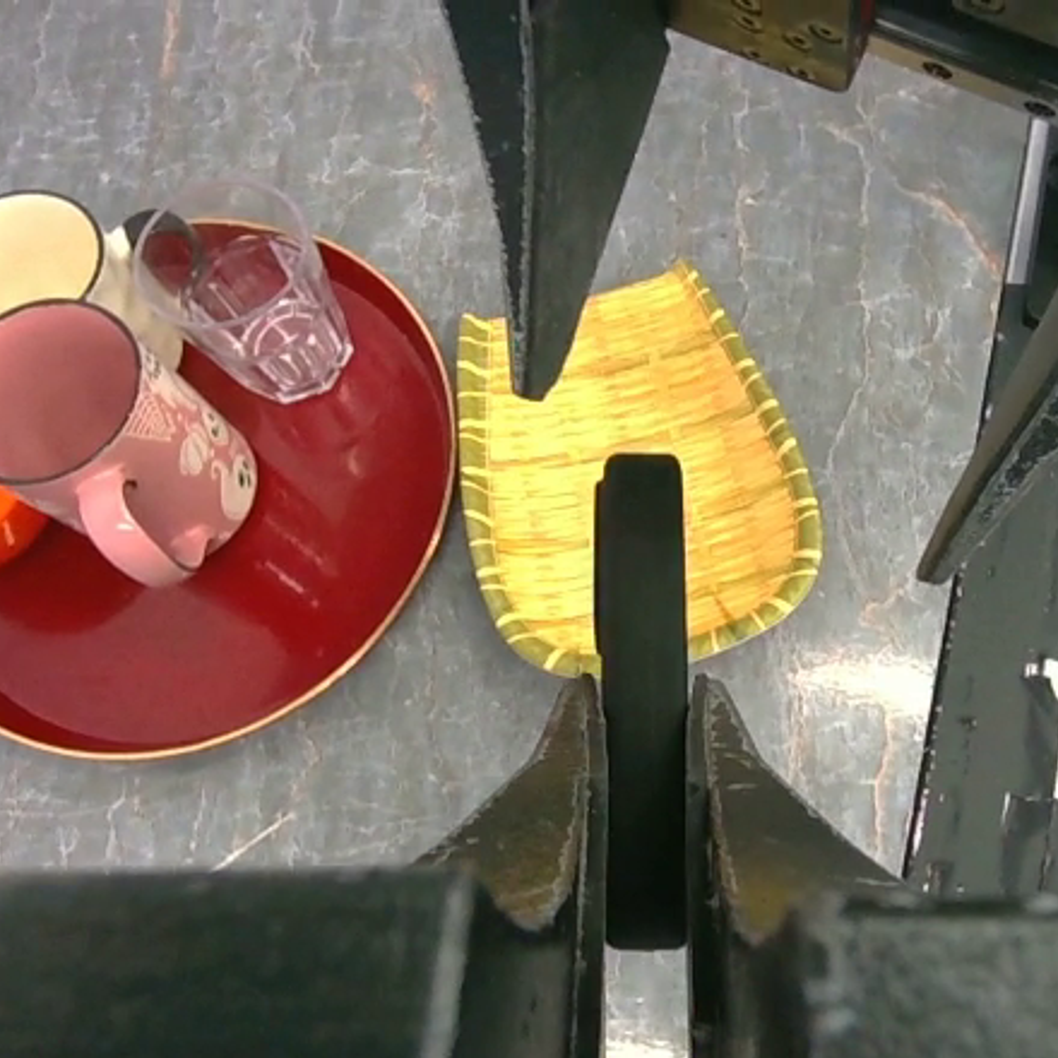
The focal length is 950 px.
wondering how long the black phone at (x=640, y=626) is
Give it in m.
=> 0.072 metres or so.
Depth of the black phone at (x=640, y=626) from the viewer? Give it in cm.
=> It's about 13.2 centimetres away.
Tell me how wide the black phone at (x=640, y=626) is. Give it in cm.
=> I'd say 1.1 centimetres.
